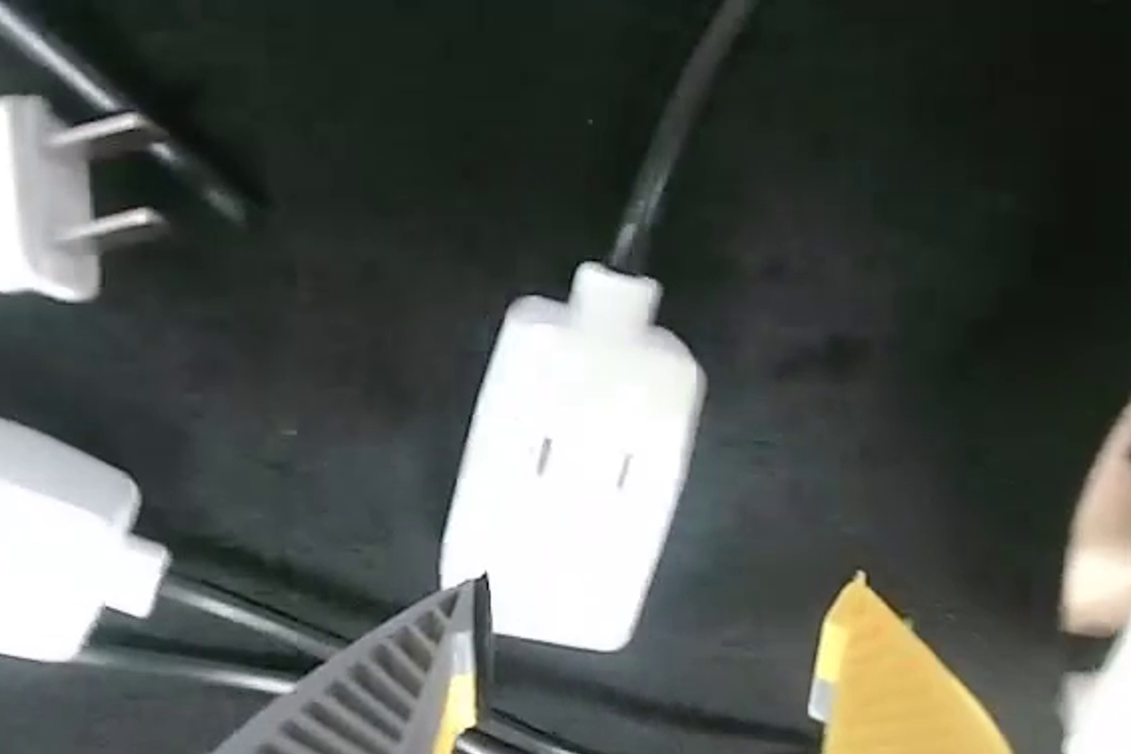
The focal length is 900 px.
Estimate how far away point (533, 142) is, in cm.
13.4
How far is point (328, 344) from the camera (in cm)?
14.5
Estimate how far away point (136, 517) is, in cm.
15.8
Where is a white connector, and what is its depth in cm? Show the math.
Position in the image: (4, 218)
Opposite edges: (29, 289), (49, 111)
Apparent size = √((49 − 29)² + (289 − 111)²) = 179 px
Physical size ≈ 2.6 cm
Depth = focal length × physical size / apparent size = 900 × 2.6 / 179 = 13.1 cm
